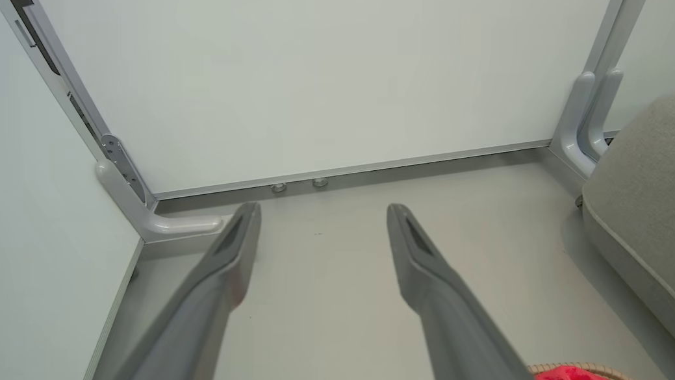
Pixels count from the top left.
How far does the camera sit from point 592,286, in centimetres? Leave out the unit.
56

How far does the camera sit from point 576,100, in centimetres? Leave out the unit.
70

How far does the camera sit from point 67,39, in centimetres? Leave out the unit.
46

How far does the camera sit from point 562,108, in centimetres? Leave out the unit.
72

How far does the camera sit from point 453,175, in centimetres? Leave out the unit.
81

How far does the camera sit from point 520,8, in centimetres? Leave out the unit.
57

